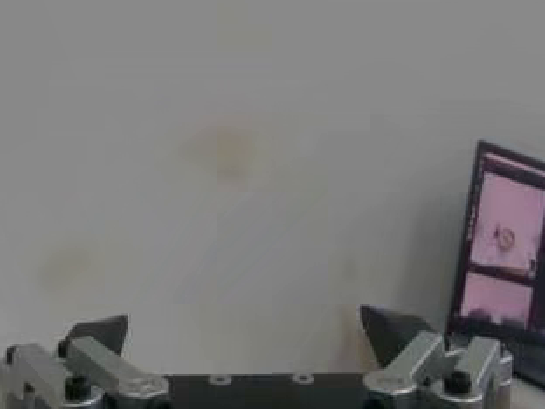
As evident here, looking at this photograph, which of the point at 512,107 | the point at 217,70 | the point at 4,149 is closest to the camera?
the point at 4,149

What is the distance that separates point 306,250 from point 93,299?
0.894ft

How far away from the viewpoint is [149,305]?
2.261 ft

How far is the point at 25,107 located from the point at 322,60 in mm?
365

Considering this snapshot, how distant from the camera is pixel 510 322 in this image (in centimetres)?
78.0

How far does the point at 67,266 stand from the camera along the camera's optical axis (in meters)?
0.652

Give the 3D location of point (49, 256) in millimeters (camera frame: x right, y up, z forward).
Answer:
(-255, -59, 644)

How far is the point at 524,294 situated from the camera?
0.792 meters

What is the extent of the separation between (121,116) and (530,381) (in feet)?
1.697

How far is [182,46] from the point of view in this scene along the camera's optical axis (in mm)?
676

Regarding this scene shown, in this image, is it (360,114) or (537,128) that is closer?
(360,114)

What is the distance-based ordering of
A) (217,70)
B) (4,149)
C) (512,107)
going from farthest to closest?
(512,107) → (217,70) → (4,149)

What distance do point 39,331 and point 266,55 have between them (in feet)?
1.392

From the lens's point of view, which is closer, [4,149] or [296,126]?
[4,149]

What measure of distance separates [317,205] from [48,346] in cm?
36.9

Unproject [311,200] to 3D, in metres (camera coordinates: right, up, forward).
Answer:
(0.048, 0.006, 0.750)

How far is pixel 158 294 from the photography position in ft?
2.269

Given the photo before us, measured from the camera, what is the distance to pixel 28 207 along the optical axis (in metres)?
0.631

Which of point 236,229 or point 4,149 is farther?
point 236,229

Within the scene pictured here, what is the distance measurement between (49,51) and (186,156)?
0.195m

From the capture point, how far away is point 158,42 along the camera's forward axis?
665 millimetres

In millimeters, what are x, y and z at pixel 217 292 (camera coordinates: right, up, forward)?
(-70, -109, 718)

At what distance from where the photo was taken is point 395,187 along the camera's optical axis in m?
0.792
